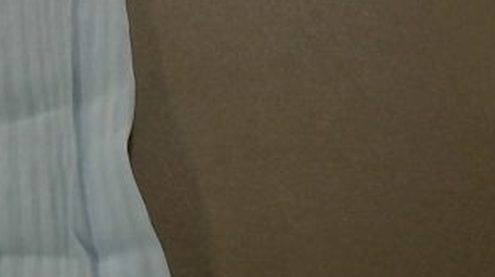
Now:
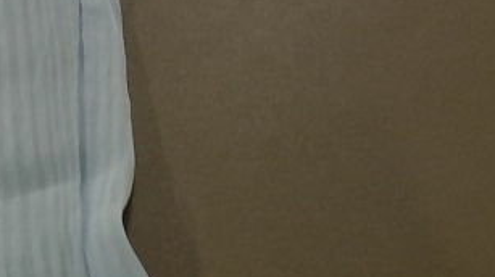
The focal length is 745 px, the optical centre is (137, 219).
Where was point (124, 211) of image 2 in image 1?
[128, 141]
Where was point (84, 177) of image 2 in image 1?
[78, 103]
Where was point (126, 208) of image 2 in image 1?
[129, 137]
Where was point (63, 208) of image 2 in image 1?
[54, 135]
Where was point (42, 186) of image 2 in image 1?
[31, 112]
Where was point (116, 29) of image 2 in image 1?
out of view
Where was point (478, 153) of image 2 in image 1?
out of view
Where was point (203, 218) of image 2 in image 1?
[209, 144]
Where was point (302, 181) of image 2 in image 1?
[320, 103]
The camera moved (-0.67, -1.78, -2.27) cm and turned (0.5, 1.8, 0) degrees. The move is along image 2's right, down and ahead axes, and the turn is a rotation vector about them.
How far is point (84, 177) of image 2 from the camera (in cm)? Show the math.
Match in image 1: (78, 103)
Lens distortion: small
Without the rotation = (78, 103) rotated by (-0.5, -1.8, 0) degrees = (54, 109)
Parallax in y = 109 - 177 = -68 px
Pixels from centre = 109 - 219 = -110 px
Depth = (focal length * move down - pixels from centre * move ahead) / parallax = (745 * (-1.78) - (-110) * (-2.27)) / (-68) = (-1326.1 - 249.7) / (-68) = -1575.8 / (-68) = 23.2 cm
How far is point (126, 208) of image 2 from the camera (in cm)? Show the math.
Match in image 1: (129, 137)
Lens distortion: small
Without the rotation = (129, 137) rotated by (-0.5, -1.8, 0) degrees = (106, 144)
Parallax in y = 144 - 208 = -64 px
Pixels from centre = 144 - 219 = -75 px
Depth = (focal length * move down - pixels from centre * move ahead) / parallax = (745 * (-1.78) - (-75) * (-2.27)) / (-64) = (-1326.1 - 170.25) / (-64) = -1496.35 / (-64) = 23.4 cm
